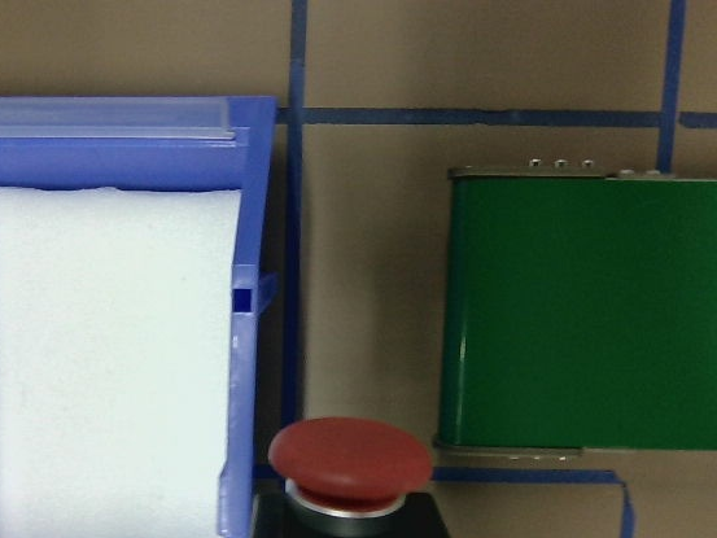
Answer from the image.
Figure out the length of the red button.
Based on the photo, the length of the red button is estimated at 41 mm.
